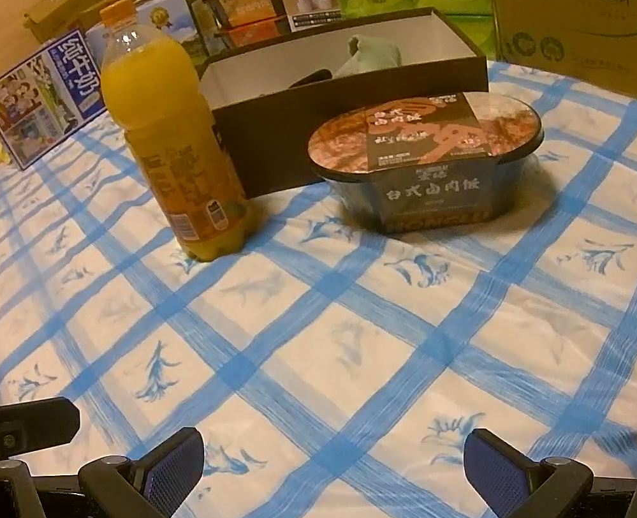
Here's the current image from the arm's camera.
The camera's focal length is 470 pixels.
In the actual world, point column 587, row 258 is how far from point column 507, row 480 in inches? 12.8
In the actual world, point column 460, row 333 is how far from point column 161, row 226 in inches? 15.0
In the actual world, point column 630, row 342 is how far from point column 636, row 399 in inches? 1.9
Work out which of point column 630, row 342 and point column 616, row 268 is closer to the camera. point column 630, row 342
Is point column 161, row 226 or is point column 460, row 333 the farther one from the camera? point column 161, row 226
